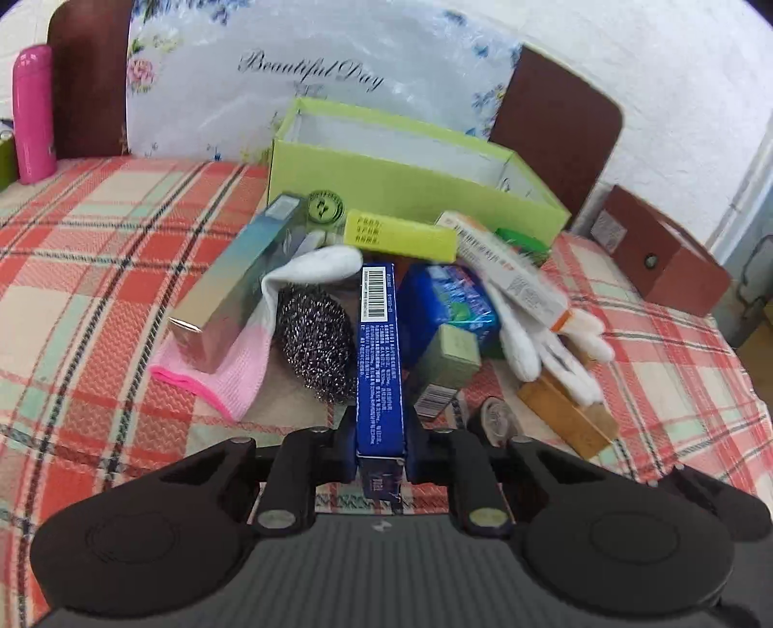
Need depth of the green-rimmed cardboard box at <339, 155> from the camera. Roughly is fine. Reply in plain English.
It's roughly 10 inches from the lens.
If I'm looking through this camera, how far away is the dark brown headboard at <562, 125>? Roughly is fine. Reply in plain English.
Roughly 16 inches from the viewpoint.
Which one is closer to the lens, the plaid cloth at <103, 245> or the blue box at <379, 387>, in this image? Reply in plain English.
Should be the blue box.
